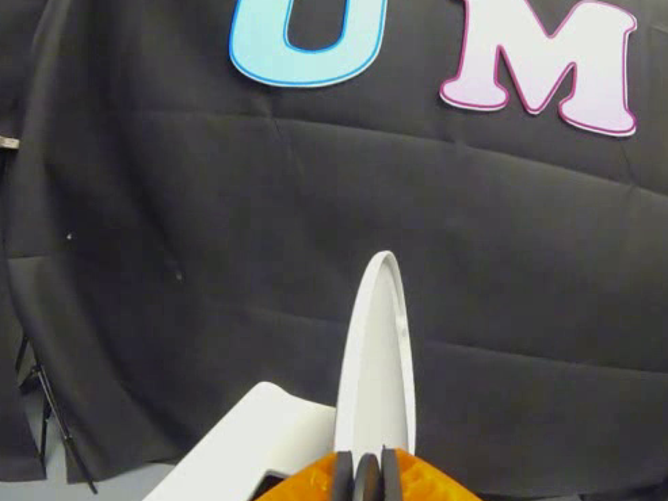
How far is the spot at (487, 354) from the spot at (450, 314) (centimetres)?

10.7 centimetres

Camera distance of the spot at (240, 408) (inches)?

16.3 inches

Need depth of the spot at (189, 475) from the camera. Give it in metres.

0.290 metres

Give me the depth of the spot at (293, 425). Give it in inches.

16.3 inches

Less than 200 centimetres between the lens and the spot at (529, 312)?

yep

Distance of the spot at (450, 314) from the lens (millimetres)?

710 millimetres

